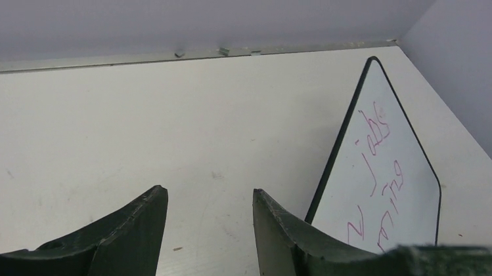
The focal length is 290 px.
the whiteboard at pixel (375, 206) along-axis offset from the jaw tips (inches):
3.6
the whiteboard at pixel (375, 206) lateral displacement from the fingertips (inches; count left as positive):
-7.5
